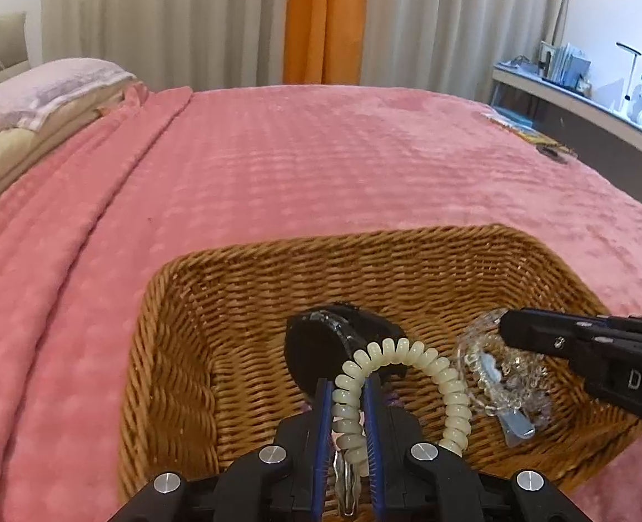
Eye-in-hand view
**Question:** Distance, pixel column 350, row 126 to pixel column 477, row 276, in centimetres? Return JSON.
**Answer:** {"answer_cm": 50.3}

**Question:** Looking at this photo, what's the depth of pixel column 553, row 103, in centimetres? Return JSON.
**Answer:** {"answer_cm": 131.4}

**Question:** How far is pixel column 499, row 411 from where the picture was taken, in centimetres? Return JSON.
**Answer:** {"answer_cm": 15.6}

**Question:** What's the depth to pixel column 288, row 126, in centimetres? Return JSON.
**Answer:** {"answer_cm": 64.1}

